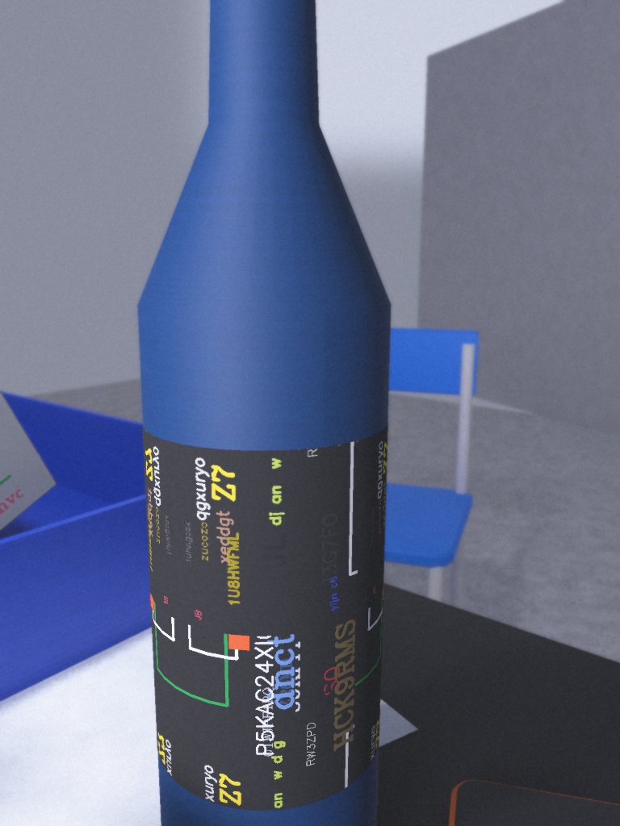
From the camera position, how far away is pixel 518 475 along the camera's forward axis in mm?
3447

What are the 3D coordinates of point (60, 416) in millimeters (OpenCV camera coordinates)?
(-211, 3, 614)

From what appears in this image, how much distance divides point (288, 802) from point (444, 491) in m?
1.579

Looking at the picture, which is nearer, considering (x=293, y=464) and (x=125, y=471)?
(x=293, y=464)

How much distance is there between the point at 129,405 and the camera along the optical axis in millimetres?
5013

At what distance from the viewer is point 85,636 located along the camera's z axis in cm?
36.4

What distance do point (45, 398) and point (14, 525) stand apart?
16.448 feet

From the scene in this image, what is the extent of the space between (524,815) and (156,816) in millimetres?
132

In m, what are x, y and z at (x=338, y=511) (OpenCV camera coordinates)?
(0.008, 0.027, 0.201)

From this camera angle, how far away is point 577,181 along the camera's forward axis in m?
4.309

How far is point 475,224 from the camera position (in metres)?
5.157

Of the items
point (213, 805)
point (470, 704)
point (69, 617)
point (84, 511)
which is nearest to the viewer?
point (213, 805)

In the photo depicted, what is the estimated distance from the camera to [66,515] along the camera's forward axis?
560mm

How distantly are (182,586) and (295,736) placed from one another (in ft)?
0.181

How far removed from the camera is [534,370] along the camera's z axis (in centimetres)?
477.3

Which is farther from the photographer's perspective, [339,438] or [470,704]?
[470,704]

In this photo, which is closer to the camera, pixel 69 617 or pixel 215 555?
pixel 215 555

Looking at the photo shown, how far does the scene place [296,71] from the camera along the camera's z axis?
19.5 centimetres

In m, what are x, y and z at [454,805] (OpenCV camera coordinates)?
(0.052, 0.141, 0.260)

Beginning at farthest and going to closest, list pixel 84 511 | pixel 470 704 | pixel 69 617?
pixel 84 511
pixel 69 617
pixel 470 704

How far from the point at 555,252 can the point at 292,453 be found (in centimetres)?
469.5

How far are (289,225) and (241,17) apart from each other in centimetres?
5.7

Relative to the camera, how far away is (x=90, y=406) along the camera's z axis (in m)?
4.980
